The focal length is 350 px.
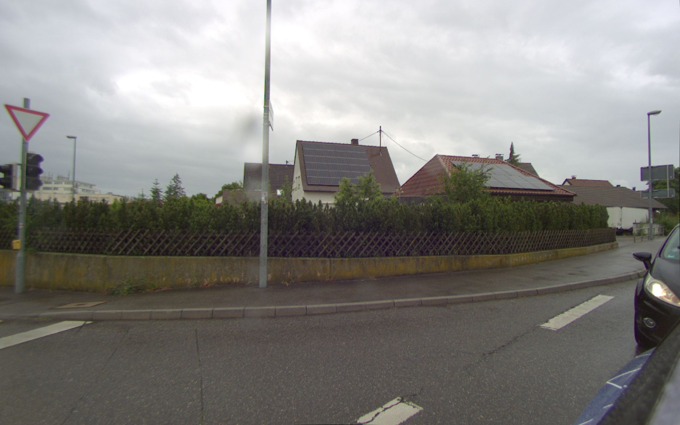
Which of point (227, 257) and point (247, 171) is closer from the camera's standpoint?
point (227, 257)

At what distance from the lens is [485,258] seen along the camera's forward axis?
903 centimetres

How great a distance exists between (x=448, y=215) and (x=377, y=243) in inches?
79.4

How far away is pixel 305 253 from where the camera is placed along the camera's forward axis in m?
7.84

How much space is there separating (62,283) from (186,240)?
3106 millimetres

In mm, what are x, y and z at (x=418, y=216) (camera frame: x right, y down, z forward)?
(2068, 188, 8753)

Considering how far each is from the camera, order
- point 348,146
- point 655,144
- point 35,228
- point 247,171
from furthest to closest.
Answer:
1. point 247,171
2. point 348,146
3. point 655,144
4. point 35,228

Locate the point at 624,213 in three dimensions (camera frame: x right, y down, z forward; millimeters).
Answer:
(24828, 369, 30246)

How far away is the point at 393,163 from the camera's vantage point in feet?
113

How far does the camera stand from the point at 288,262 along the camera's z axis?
25.5 feet

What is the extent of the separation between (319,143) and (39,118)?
26.5 meters

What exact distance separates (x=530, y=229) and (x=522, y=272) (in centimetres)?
209

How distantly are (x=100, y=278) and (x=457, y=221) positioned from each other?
843 centimetres

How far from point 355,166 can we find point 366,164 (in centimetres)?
117

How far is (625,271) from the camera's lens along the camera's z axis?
8.49 meters

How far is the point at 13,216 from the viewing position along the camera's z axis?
9.12 meters

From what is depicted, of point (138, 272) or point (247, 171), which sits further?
point (247, 171)

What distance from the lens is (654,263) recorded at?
178 inches

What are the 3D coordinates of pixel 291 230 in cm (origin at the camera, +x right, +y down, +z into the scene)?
(-101, 48, 813)

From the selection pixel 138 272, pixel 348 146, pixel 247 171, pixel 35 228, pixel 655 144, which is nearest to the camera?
pixel 138 272

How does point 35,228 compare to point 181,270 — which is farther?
point 35,228

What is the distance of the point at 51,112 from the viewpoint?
8316mm

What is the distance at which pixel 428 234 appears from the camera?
8.84 meters
